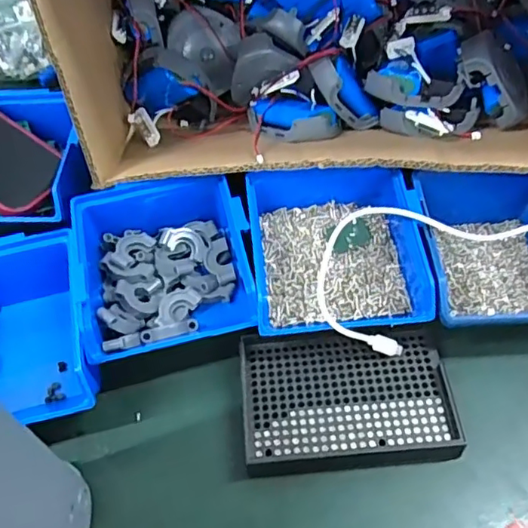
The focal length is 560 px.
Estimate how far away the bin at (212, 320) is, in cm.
41.2
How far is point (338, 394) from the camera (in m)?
0.36
